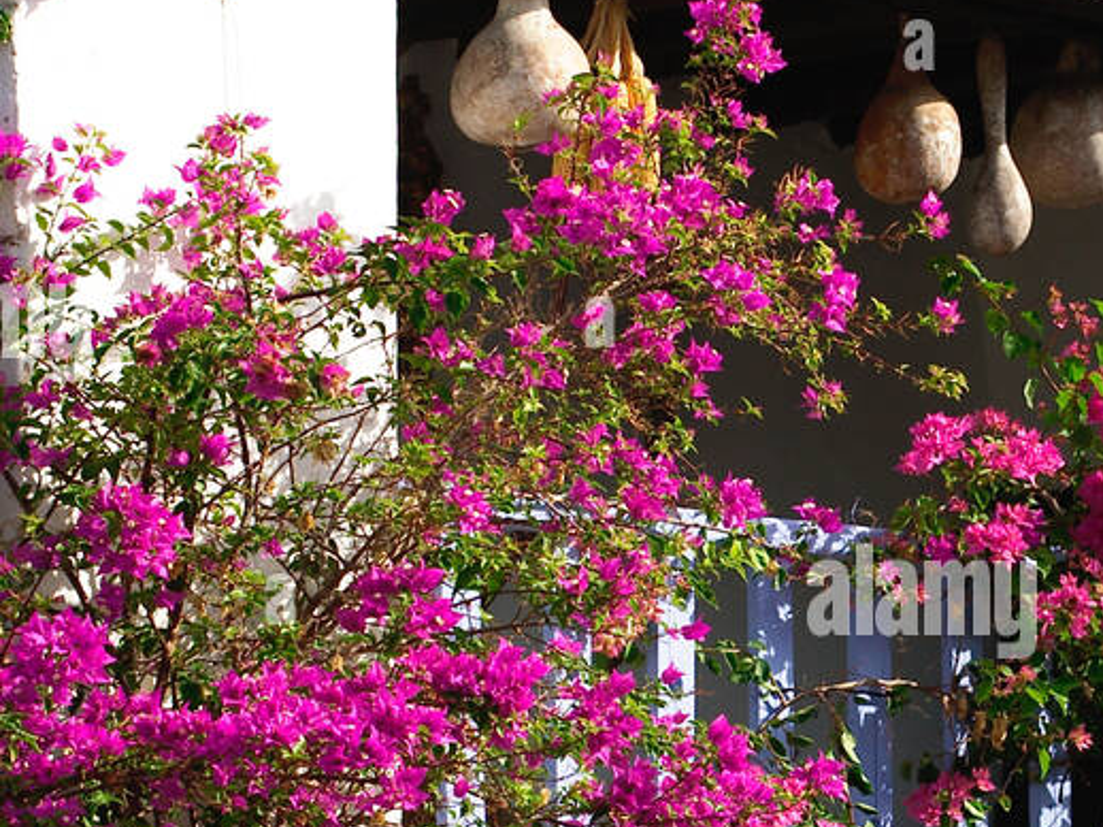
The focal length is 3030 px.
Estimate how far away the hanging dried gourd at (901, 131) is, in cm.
624.6
